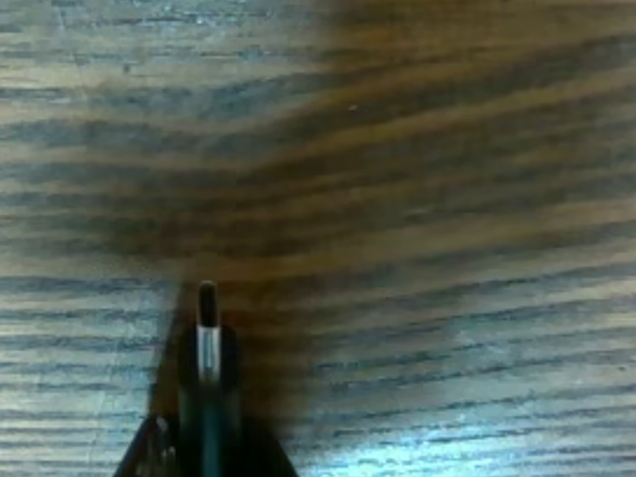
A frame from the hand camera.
- How much distance separates the camera from the spot at pixel (429, 199)?
A) 0.050 m
B) 0.031 m
C) 0.081 m
- C) 0.081 m
- Find the depth of the spot at pixel (307, 47).
A) 0.008 m
B) 0.035 m
C) 0.016 m
D) 0.073 m
- D) 0.073 m
- From where this photo was taken, how far away is the spot at pixel (524, 176)?
A) 0.079 m
B) 0.174 m
- A) 0.079 m
